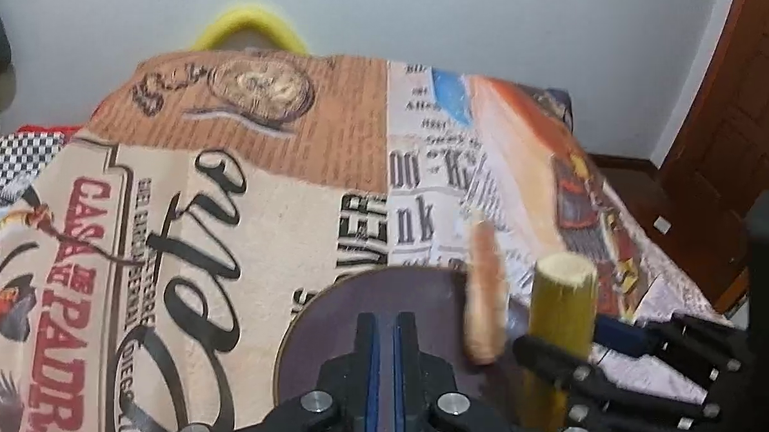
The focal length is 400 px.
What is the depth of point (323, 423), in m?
0.071
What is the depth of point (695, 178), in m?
1.647
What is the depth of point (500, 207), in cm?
38.5
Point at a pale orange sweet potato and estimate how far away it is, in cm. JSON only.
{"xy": [485, 299], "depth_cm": 24.6}
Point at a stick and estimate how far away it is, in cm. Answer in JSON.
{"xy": [560, 318], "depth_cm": 17.5}
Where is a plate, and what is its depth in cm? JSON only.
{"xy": [339, 318], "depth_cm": 24.4}
